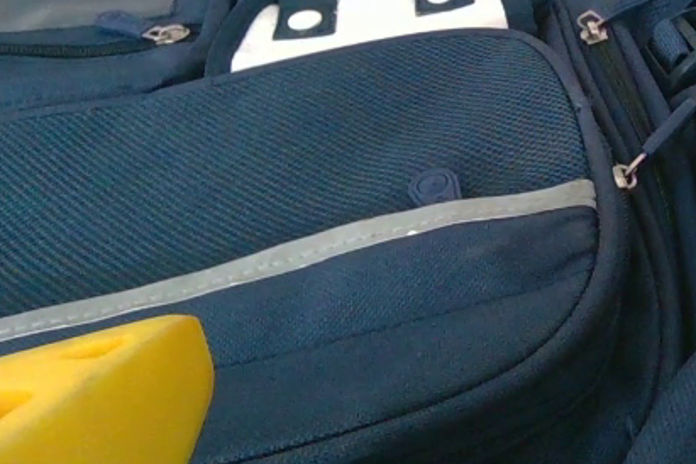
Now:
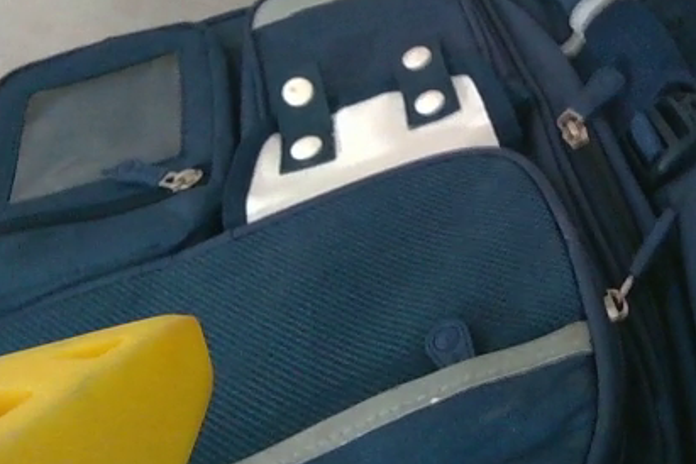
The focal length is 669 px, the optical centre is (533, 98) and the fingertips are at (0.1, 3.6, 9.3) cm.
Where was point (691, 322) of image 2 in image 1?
out of view
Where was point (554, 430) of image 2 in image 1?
[544, 273]
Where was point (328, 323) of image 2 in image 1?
[304, 163]
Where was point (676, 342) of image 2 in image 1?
[684, 229]
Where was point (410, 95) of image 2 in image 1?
out of view
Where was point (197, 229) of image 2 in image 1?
[176, 76]
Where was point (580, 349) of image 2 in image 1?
[582, 203]
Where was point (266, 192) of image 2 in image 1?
[256, 50]
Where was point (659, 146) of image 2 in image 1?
[684, 48]
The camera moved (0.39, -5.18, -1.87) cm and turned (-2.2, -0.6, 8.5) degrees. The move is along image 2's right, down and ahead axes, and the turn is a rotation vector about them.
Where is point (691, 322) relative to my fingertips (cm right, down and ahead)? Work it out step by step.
Match in image 1: out of view, so can't triangulate
Depth by eye ≈ 20.3 cm
Right of the camera = (x − centre x) × depth ÷ focal length = (691 − 533) × 20.3 ÷ 669 = 4.8 cm
Down from the camera = (y − centre y) × depth ÷ focal length = (322 − 98) × 20.3 ÷ 669 = 6.8 cm
From the fingertips = (right, down, depth) − fingertips = (4.8, 6.8, 20.3) − (0.1, 3.6, 9.3) = (4.7, 3.2, 11.0) cm
Would the fingertips close on that exact spot? no
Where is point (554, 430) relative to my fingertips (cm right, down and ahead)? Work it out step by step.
Match in image 1: (544, 273)
Lens distortion: small
Without the rotation = (544, 273) rotated by (2.2, 0.6, -8.5) degrees = (574, 242)
Shift in y = 242 − 430 = -188 px
Pixels from centre = 242 − 98 = 144 px
Depth = (focal length × move down − pixels from centre × move ahead) ÷ shift = (669 × (-5.18) − 144 × (-1.87)) ÷ (-188) = (-3465.42 − (-269.28)) ÷ (-188) = -3196.14 ÷ (-188) = 17.0 cm
Right of the camera = (x − centre x) × depth ÷ focal length = (554 − 533) × 17.0 ÷ 669 = 0.5 cm
Down from the camera = (y − centre y) × depth ÷ focal length = (430 − 98) × 17.0 ÷ 669 = 8.4 cm
From the fingertips = (right, down, depth) − fingertips = (0.5, 8.4, 17.0) − (0.1, 3.6, 9.3) = (0.4, 4.8, 7.7) cm
Would the fingertips close on that exact spot? no
